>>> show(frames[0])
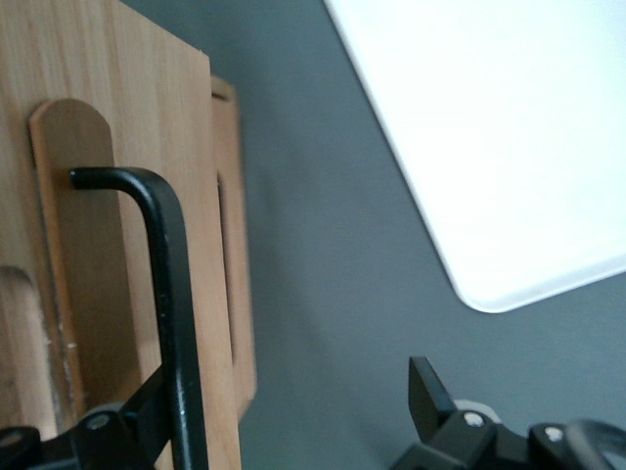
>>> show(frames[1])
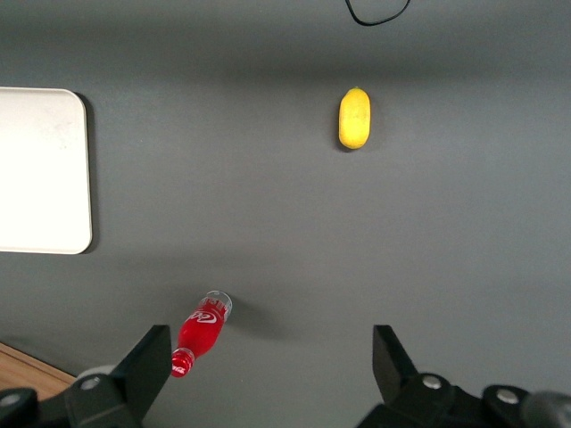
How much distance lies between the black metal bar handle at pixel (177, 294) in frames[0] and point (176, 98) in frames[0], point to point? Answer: 0.112m
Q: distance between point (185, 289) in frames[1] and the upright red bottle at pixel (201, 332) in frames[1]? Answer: Around 0.138m, point to point.
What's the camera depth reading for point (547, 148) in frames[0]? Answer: It's about 0.331m away.
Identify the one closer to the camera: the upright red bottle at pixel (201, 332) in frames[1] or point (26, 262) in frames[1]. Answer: Should be the upright red bottle at pixel (201, 332) in frames[1].
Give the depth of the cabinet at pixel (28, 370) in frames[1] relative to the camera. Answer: Depth: 0.598m.
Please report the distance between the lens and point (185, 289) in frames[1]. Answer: About 0.585m from the camera.
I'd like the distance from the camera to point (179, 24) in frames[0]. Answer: The camera is 0.378m from point (179, 24) in frames[0].
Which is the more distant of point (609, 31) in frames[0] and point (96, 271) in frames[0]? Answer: point (609, 31) in frames[0]
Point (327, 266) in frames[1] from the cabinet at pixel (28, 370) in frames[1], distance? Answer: Close to 0.556m.
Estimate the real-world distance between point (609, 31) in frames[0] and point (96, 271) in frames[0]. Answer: ~0.404m
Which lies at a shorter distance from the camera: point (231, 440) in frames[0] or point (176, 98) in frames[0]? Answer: Point (176, 98) in frames[0] is the nearer one.
